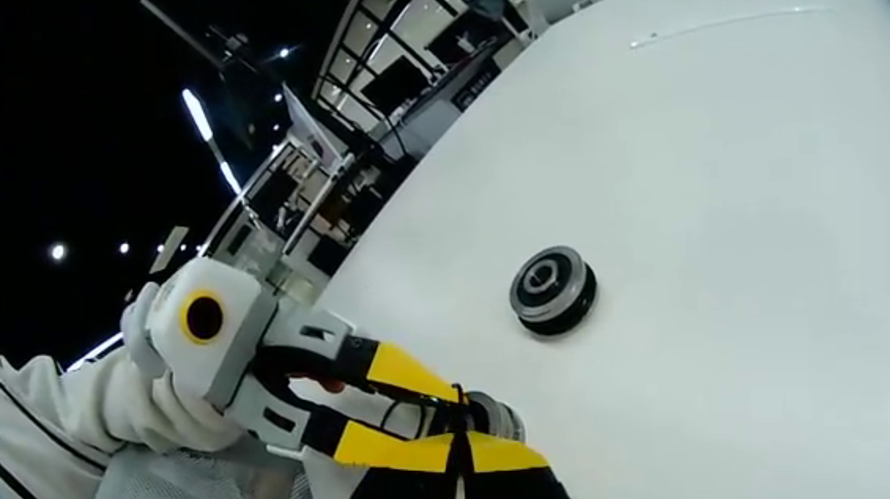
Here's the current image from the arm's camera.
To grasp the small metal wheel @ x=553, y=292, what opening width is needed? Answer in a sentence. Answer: The width of the small metal wheel @ x=553, y=292 is 0.040 m.
